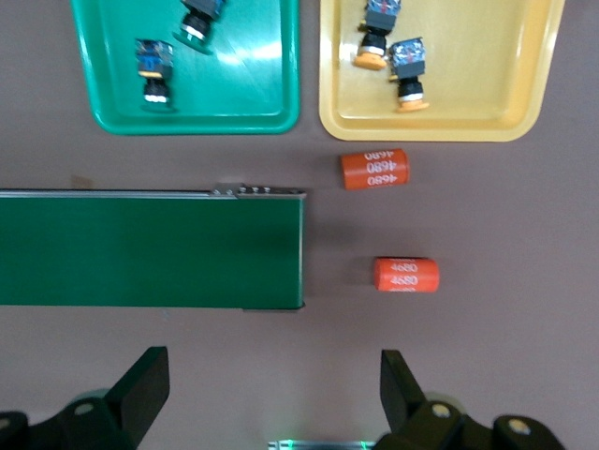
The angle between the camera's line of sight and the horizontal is 70 deg.
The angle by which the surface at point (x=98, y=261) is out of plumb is 89 deg.
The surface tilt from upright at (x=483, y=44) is 89 deg.
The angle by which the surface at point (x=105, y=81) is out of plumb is 33 deg.
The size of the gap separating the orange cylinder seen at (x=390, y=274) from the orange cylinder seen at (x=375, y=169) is 11 centimeters.
